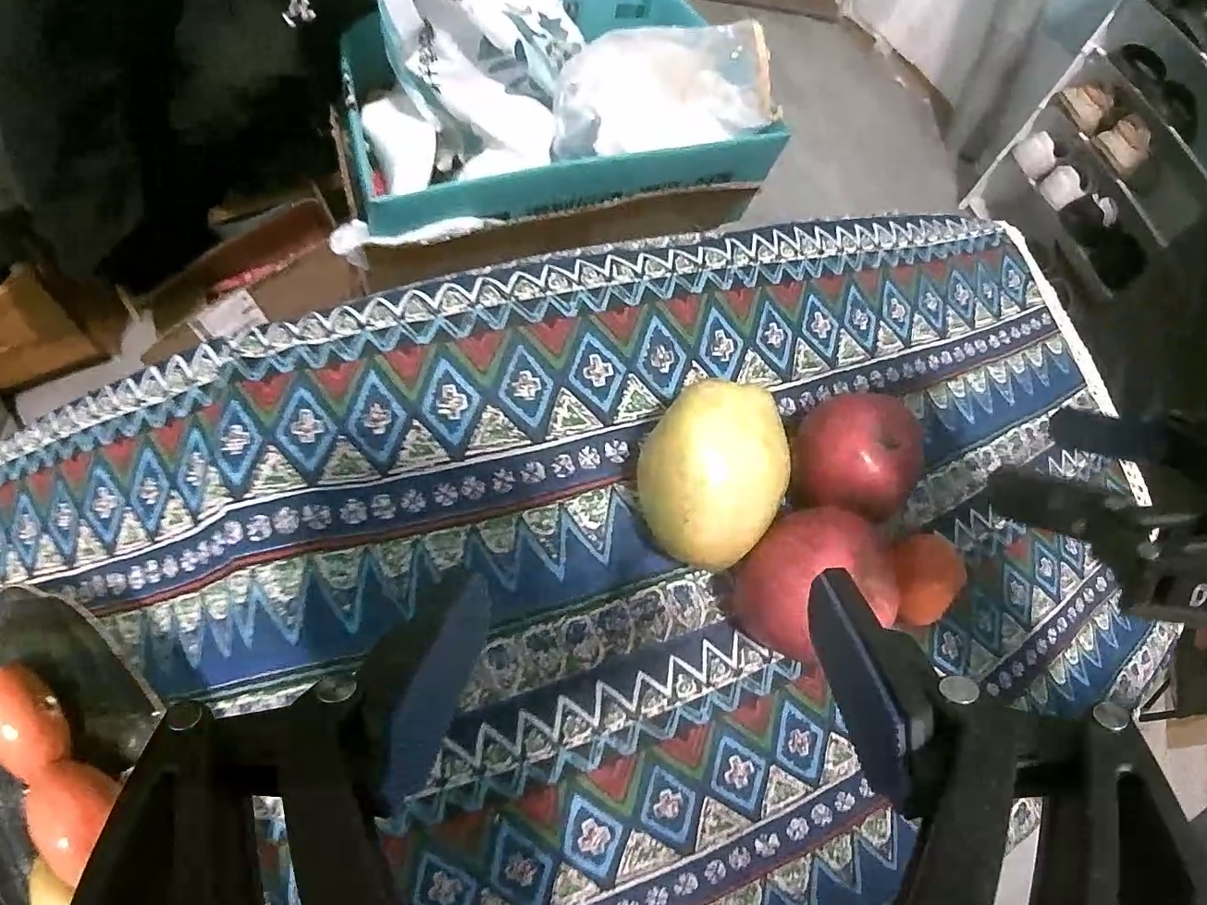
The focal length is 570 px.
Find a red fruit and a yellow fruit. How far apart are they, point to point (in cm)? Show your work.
Red fruit: pixel (805, 544), depth ≈ 22.2 cm
Yellow fruit: pixel (718, 459), depth ≈ 22.1 cm
Gap across the image ≈ 5.1 cm
Depth gap = 22.2 - 22.1 = 0.1 cm
Total distance = √(gap across the image² + depth gap²) = √(5.1² + 0.1²) = 5.1 cm
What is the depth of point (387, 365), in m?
0.244
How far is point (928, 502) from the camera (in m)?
0.312
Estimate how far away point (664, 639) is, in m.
0.245
